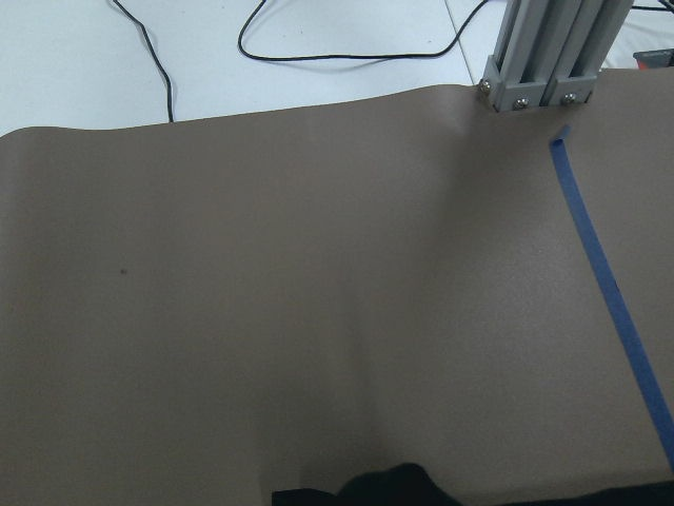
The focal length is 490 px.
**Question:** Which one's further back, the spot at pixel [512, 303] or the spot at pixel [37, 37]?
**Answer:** The spot at pixel [37, 37]

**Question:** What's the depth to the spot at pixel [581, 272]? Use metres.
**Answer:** 0.280 meters

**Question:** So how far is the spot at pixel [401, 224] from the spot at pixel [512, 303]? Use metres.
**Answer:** 0.079 meters

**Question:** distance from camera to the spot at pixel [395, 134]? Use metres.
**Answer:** 0.334 meters

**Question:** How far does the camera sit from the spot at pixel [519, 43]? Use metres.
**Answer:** 0.286 meters

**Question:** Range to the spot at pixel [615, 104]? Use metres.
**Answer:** 0.335 meters

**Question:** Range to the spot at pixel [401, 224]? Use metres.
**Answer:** 0.301 meters

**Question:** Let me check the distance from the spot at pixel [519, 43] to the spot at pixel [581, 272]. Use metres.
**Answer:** 0.138 meters

